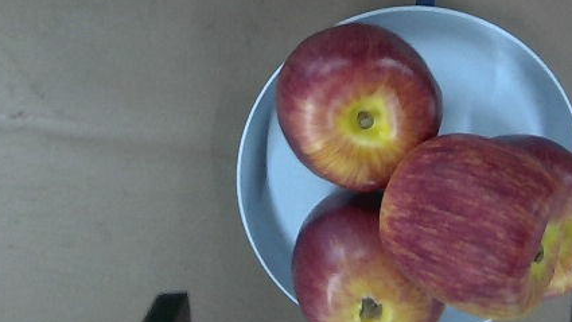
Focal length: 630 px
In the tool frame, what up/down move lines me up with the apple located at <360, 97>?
3.8 cm up
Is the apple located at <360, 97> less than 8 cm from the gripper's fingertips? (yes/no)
No
